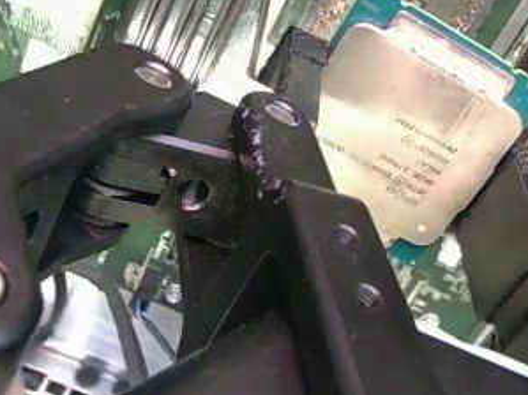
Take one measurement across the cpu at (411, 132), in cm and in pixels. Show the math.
Real size ~ 4.3 cm
Edge pixels: (321, 74), (486, 180)
Size in pixels = sqrt((486 - 321)**2 + (180 - 74)**2) = 196 px
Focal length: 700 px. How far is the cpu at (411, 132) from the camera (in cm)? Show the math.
Depth = focal length * real size / size in pixels = 700 * 4.3 / 196 = 15.4 cm
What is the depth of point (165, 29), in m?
0.226
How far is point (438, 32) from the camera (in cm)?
14.0
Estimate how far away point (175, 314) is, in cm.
29.5
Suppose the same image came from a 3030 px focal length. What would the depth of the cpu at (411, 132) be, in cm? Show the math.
Depth = focal length * real size / size in pixels = 3030 * 4.3 / 196 = 66.5 cm
